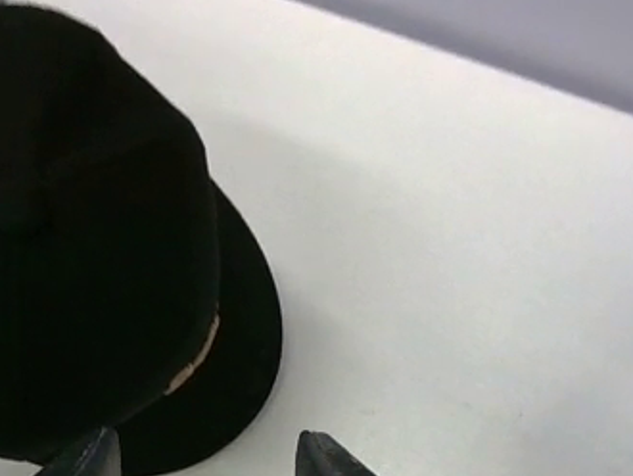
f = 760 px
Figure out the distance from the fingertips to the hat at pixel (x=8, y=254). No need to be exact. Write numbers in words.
Ten centimetres

